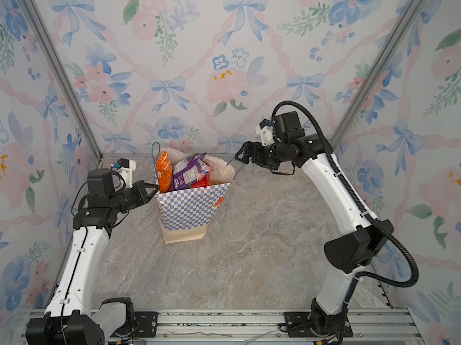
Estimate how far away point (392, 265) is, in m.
0.846
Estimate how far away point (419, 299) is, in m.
0.742
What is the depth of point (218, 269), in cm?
87.1
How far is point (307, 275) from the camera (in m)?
0.859
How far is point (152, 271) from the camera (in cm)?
86.1
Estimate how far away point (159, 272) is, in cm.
86.3
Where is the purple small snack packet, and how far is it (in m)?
(186, 172), 0.841 m
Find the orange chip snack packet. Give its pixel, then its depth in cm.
(165, 168), 83.9 cm
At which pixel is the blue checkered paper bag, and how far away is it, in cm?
(185, 214), 81.2 cm
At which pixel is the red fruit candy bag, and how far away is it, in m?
(206, 180), 0.799 m
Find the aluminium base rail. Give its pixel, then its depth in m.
(236, 329), 0.750 m
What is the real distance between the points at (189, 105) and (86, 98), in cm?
44.2
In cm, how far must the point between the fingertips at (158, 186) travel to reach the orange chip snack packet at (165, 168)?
10.0
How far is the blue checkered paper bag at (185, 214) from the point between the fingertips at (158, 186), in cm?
13.8
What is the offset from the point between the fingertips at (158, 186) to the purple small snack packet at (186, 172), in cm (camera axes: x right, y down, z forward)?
8.6, -4.8, 8.0
